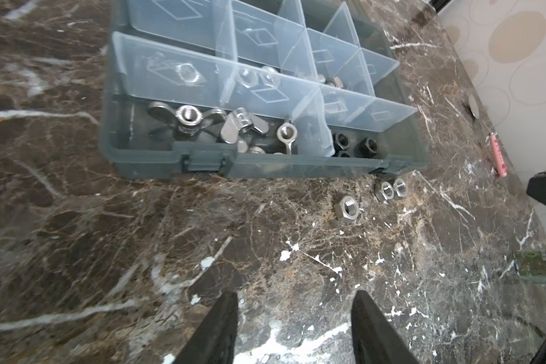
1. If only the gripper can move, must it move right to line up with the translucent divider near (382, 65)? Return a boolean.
True
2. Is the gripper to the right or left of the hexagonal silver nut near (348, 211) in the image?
Left.
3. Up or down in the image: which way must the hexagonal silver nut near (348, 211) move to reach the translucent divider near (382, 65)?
Up.
